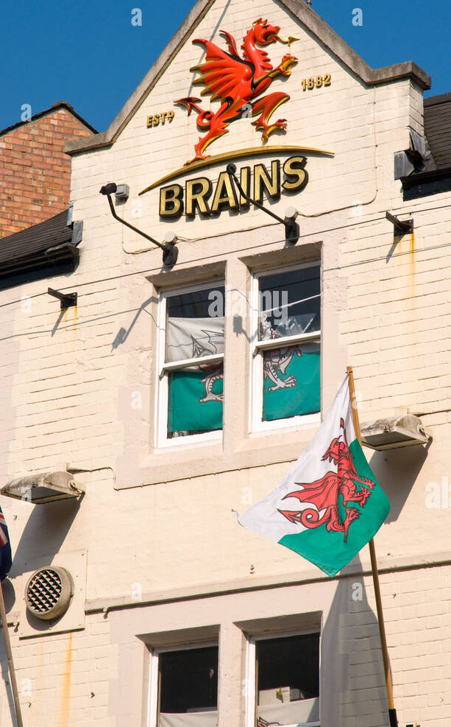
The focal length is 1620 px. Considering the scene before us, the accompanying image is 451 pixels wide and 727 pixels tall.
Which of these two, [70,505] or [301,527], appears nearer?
[301,527]

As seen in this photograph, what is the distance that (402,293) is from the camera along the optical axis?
14745mm

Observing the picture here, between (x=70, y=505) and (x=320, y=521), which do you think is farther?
(x=70, y=505)

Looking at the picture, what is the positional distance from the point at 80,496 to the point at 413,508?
352 cm

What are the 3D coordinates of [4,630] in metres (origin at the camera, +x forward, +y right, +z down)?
(14.89, -2.02, 2.43)

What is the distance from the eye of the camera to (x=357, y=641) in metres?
13.7

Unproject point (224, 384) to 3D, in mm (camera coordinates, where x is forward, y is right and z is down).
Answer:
(15444, -14, 203)

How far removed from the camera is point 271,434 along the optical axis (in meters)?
15.0

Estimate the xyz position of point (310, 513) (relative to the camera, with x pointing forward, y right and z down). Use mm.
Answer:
(13097, 683, 1212)

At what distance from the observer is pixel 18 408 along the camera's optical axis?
653 inches

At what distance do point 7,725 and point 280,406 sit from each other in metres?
3.92

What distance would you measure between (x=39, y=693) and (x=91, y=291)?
4082 millimetres

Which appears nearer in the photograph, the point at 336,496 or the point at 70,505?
the point at 336,496

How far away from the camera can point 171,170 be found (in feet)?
54.1

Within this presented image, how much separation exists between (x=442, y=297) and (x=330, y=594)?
2.82m

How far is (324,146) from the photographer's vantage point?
15.7 meters

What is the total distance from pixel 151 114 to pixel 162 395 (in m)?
3.08

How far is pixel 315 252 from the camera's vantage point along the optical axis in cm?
1551

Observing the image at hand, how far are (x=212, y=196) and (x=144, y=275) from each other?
1.05 meters

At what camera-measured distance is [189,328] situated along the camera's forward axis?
16.0 metres

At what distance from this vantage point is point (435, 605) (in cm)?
1351
